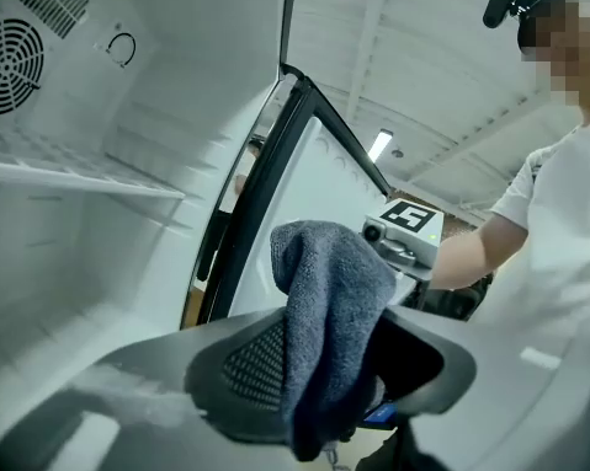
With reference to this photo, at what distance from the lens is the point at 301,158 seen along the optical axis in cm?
24.4

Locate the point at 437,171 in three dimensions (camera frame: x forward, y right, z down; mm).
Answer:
(2595, 2546, -1117)

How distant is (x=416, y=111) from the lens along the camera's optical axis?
1.762 metres

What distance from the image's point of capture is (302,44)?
1548mm

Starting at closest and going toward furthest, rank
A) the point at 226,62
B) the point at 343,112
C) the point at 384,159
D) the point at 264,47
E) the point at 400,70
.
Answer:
the point at 264,47
the point at 226,62
the point at 400,70
the point at 343,112
the point at 384,159

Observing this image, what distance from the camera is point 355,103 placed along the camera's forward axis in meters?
2.116

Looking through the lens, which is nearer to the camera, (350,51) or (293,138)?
(293,138)

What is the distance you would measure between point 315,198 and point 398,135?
306.7 cm

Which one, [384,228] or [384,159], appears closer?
[384,228]

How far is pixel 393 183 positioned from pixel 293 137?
3973 mm

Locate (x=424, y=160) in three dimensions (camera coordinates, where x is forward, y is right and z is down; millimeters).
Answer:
(2687, 2332, -1346)

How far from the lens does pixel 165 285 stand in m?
0.234

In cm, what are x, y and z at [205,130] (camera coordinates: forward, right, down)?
(20.7, -11.8, -12.8)

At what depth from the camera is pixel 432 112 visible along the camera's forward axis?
5.325 ft

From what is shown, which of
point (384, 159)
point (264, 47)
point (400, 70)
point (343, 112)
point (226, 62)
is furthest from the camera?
point (384, 159)

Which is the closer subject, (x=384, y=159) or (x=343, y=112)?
(x=343, y=112)

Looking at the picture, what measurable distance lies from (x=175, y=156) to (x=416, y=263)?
0.307 metres

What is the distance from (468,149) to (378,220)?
2867mm

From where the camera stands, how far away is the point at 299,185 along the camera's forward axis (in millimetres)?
286

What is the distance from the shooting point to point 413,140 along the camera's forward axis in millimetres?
2342

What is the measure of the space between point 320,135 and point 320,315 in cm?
27.2

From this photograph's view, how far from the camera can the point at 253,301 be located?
25.2 centimetres

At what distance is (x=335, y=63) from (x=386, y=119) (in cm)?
113.3
